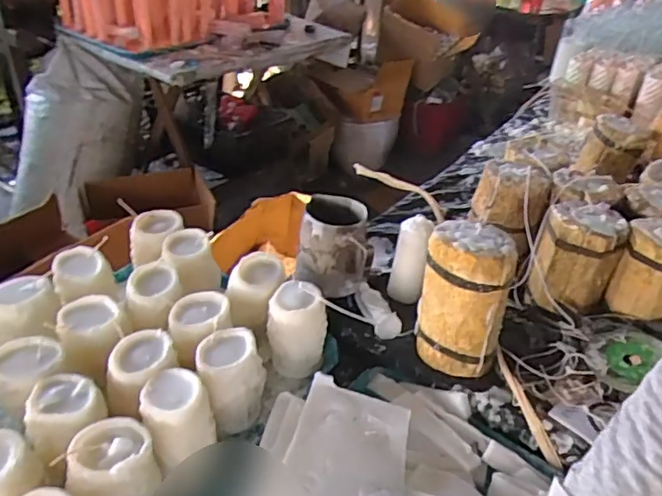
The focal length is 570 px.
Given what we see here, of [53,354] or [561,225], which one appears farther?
[561,225]

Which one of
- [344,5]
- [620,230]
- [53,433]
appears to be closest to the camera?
[53,433]

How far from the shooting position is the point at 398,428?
1.903 feet

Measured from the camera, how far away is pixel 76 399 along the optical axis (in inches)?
21.05

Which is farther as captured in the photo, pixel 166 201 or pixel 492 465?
pixel 166 201

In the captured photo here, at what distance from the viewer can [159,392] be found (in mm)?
546

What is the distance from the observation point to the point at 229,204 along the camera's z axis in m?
2.028

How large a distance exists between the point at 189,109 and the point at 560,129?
1.235 meters

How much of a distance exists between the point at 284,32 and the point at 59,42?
681 mm

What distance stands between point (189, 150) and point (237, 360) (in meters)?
1.545

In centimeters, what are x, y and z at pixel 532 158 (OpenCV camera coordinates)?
(29.0, -12.9, 82.2)

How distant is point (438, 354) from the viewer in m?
0.645

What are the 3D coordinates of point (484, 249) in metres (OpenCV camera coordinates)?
(0.158, 0.001, 0.588)

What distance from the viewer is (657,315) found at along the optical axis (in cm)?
68.6

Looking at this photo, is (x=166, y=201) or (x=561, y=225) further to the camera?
(x=166, y=201)

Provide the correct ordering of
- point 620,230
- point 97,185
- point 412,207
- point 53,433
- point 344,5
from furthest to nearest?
point 344,5
point 97,185
point 412,207
point 620,230
point 53,433

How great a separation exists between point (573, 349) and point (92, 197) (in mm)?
1383

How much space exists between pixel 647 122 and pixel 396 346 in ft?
2.889

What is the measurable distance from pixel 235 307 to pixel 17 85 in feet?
5.317

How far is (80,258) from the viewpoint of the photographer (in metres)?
0.684

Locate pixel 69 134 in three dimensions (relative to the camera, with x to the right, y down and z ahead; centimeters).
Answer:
(-79.9, -34.7, 175.3)

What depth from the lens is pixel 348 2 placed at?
241.2 centimetres

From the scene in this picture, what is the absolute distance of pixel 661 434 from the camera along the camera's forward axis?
0.347 metres
